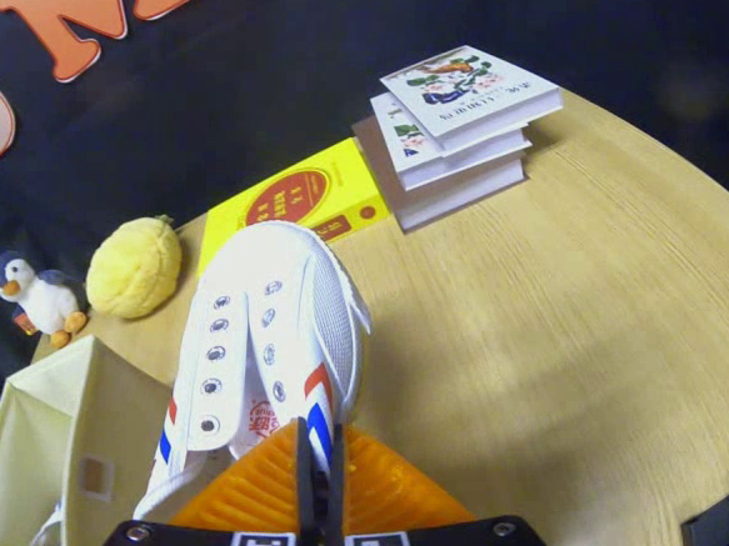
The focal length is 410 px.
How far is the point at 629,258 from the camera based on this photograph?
0.305 meters

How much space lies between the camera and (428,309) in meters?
0.371

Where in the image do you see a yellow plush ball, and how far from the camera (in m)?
(134, 268), 0.508 m

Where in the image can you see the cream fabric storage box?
(56,465)

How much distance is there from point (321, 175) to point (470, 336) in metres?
0.338

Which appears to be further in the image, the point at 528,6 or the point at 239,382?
the point at 528,6

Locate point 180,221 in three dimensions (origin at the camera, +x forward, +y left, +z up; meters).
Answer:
(0.850, 0.411, 0.131)

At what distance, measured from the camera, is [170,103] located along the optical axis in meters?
0.636

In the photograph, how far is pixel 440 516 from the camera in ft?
0.280

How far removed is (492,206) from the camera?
42.9 centimetres

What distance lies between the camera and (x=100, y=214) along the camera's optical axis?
799 millimetres

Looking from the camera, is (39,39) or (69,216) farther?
(69,216)

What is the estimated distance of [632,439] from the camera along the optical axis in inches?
8.18

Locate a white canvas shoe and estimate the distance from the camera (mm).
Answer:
(261, 341), 162 mm

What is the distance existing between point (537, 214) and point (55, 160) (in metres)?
0.903

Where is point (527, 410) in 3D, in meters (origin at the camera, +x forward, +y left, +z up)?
(0.263, -0.118, -0.112)

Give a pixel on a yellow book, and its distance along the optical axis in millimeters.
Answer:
(308,199), 519 millimeters

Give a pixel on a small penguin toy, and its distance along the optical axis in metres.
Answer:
(38,295), 0.585 metres

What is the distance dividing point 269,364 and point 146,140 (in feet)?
2.426

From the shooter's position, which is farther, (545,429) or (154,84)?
(154,84)

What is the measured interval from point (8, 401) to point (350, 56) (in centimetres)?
77.2

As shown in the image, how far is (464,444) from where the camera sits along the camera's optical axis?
0.265 m
